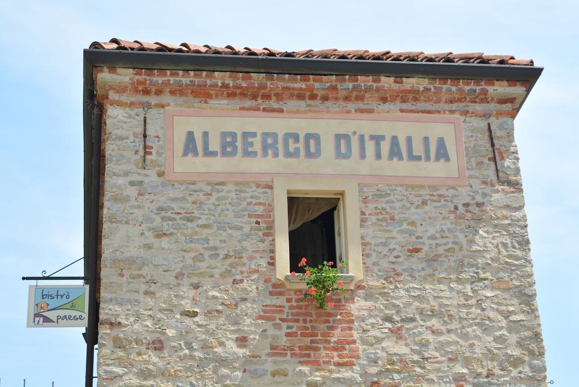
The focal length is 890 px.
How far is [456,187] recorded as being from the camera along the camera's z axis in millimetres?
10836

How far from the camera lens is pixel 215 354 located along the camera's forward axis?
968cm

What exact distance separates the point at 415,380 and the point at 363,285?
120 cm

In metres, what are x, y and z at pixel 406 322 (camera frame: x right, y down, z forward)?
(1.33, 1.45, 10.10)

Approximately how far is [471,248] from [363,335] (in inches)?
67.2

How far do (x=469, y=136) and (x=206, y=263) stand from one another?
366 centimetres

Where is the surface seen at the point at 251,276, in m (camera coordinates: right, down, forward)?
(-0.43, 0.93, 10.06)

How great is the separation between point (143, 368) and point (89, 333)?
1.22 metres

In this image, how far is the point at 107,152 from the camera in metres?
10.4

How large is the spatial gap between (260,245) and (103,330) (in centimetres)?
198

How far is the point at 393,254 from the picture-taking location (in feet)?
34.1

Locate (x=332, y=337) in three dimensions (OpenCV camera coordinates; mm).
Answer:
(474, 1602, 9914)

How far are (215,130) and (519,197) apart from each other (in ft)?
12.4

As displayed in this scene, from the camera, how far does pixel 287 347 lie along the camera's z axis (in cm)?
980

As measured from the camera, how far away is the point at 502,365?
396 inches

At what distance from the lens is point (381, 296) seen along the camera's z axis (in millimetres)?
10180

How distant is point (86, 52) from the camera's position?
1039 cm

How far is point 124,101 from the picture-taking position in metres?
10.6
